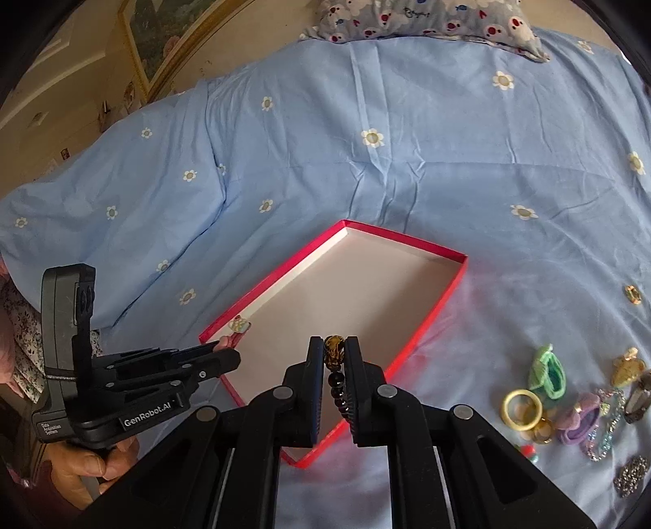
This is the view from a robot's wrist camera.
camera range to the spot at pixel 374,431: 6.1 cm.
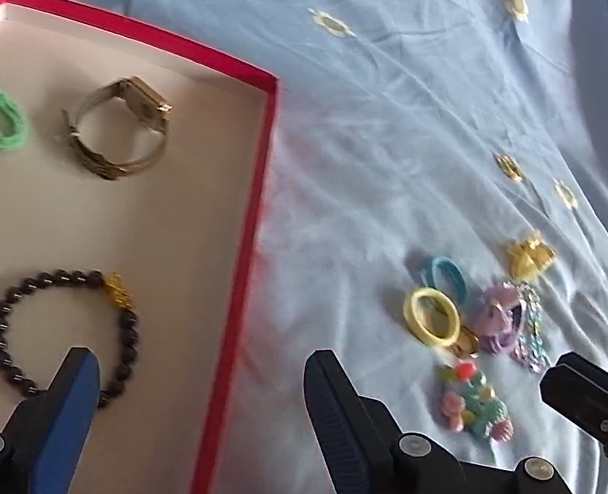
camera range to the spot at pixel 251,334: 20.2 cm.
